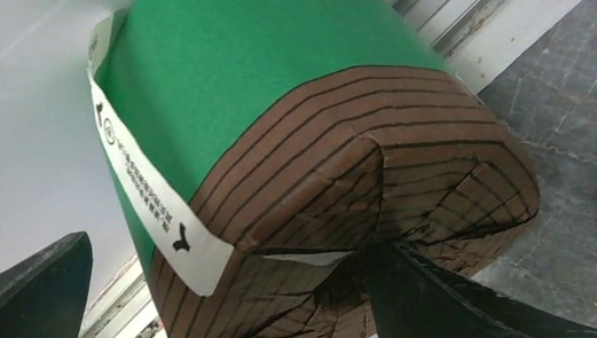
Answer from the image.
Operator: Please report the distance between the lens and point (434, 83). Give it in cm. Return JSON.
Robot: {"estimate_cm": 12.9}
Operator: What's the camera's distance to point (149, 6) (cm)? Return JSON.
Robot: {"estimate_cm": 15.2}
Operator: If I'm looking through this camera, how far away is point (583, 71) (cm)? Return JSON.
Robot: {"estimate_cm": 18.2}
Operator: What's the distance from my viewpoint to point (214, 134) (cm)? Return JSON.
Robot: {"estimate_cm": 11.7}
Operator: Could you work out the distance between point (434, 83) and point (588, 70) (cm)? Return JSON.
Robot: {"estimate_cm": 8.3}
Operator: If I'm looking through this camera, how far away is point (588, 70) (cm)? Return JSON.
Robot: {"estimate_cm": 18.1}
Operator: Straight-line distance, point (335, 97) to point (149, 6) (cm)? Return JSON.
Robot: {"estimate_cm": 7.6}
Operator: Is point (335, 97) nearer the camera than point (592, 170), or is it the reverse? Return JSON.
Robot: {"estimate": "point (335, 97)"}
